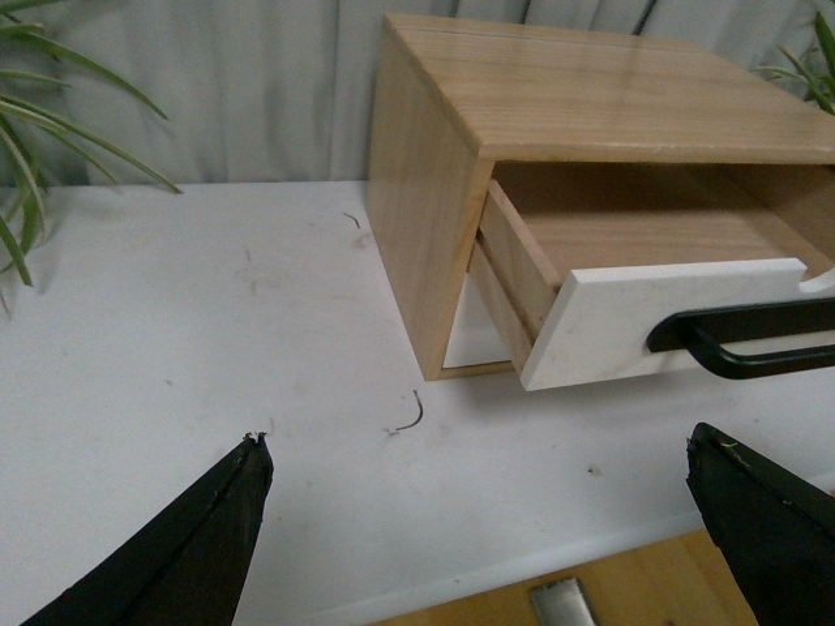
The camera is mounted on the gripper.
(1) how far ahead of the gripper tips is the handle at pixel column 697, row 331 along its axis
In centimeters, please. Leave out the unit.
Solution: 14.5
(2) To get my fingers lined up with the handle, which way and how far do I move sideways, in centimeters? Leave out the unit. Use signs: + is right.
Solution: 13.2
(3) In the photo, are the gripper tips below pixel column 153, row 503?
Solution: no
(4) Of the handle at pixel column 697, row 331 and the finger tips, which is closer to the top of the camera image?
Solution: the handle at pixel column 697, row 331
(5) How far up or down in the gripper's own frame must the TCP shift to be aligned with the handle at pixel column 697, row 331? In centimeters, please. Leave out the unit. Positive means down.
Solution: 6.6
